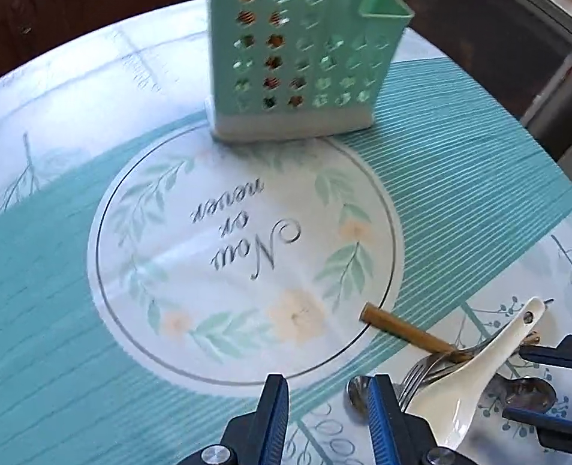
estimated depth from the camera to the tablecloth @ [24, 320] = 20 cm.
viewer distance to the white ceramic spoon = 18 cm.
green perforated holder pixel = [306, 37]
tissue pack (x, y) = Tissue pack not visible.
